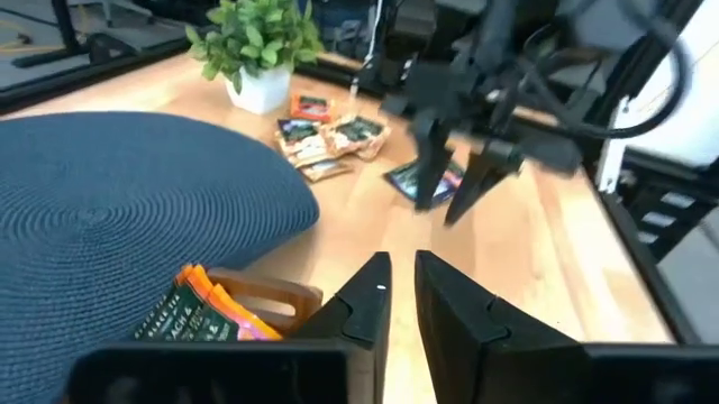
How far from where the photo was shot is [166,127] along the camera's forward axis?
427 millimetres

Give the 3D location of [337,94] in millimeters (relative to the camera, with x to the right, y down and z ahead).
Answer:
(-43, -190, 624)

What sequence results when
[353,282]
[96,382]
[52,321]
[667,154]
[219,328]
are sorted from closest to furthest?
[96,382], [353,282], [219,328], [52,321], [667,154]

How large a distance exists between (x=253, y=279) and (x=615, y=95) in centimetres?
61.1

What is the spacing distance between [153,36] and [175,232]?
9.814ft

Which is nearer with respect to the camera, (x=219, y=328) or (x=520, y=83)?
(x=219, y=328)

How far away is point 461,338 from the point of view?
0.228 feet

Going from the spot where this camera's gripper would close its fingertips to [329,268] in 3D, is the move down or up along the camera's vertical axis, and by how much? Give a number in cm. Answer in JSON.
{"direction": "down", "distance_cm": 3.7}

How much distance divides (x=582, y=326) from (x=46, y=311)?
415mm

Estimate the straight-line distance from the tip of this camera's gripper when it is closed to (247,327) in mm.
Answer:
142

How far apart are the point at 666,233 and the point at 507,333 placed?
786mm

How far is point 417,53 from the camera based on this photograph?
1.966 ft

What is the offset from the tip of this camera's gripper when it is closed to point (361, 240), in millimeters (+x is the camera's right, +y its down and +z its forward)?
(-12, 15, 245)

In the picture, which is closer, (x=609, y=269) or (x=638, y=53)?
(x=609, y=269)

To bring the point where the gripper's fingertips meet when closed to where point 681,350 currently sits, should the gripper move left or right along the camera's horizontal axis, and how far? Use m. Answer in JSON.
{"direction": "right", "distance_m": 0.022}

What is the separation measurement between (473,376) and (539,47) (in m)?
0.277

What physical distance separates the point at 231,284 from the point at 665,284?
0.437 metres

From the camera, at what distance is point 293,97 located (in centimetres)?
57.6

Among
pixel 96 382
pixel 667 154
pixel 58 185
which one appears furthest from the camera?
pixel 667 154

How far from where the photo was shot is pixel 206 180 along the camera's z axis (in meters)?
0.369

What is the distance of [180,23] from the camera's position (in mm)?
2940

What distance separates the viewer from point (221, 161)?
40.0cm

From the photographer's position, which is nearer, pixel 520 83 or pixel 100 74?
pixel 520 83

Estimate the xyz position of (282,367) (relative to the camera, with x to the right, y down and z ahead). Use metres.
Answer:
(-0.008, 0.016, 0.036)

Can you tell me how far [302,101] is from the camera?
1.852 ft

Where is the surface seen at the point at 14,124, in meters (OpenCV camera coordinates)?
(-0.358, -0.084, 0.370)

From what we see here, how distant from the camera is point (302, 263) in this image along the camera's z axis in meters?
0.319
